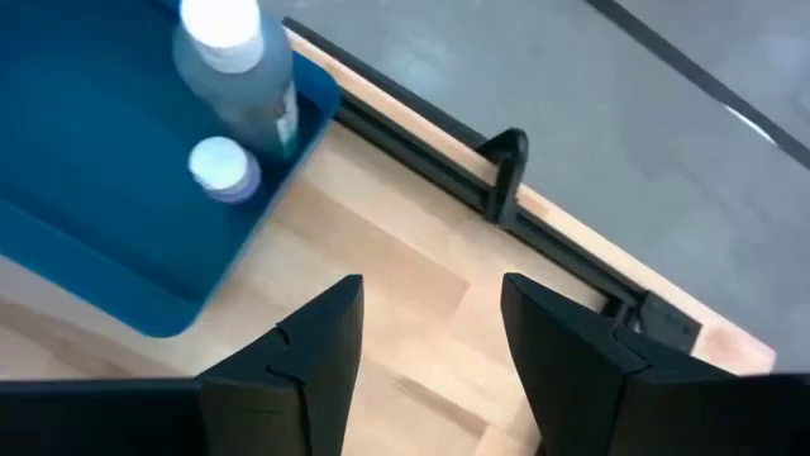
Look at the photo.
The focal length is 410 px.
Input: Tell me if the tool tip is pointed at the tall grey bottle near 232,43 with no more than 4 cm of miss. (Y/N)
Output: N
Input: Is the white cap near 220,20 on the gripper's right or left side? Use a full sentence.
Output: Relative to the gripper, the white cap near 220,20 is on the left.
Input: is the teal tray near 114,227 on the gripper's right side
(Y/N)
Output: N
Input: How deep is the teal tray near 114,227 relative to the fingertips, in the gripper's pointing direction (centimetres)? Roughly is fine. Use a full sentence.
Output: Along where the gripper points, the separation between its tips and the teal tray near 114,227 is 17 cm.
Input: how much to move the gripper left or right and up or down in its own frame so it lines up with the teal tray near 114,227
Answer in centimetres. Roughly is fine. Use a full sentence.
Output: The in-plane displacement from the gripper axis to the teal tray near 114,227 amounts to 21 cm left and 5 cm down.
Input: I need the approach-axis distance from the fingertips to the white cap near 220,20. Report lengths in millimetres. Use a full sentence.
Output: The white cap near 220,20 lies ahead of the gripper tips, along the gripper axis, by 72 mm.
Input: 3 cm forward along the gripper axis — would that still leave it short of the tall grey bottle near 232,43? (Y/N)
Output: Y
